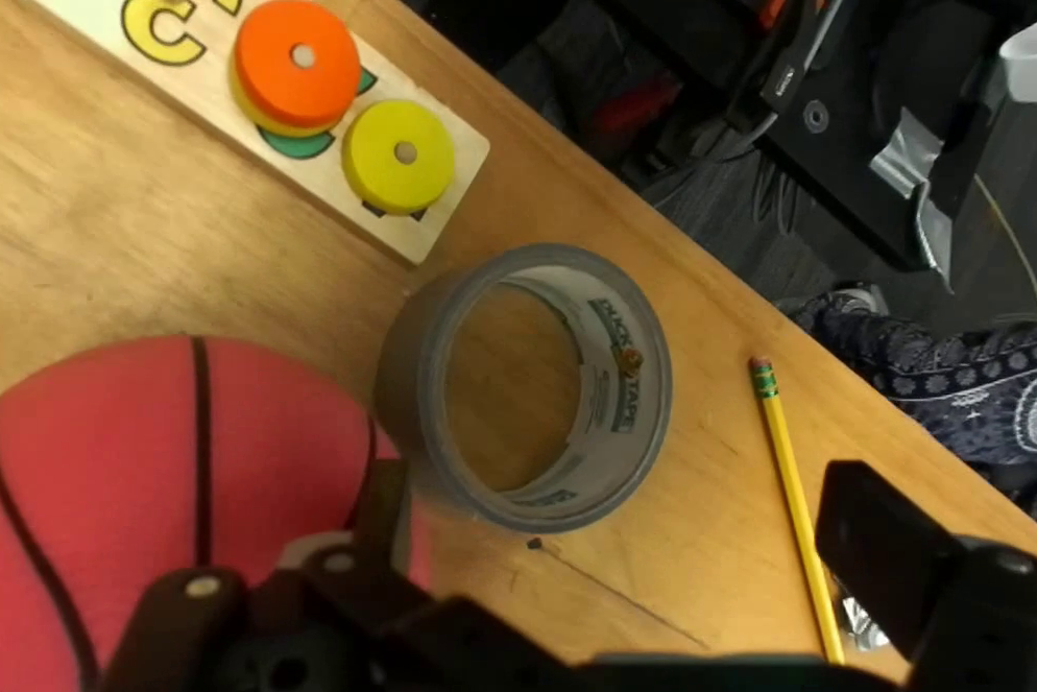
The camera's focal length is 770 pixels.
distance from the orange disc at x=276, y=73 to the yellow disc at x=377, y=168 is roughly 4.0 centimetres
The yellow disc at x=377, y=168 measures 3.6 centimetres across.
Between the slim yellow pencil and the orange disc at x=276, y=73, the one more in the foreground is the orange disc.
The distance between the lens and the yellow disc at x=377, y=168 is 24.4 centimetres.
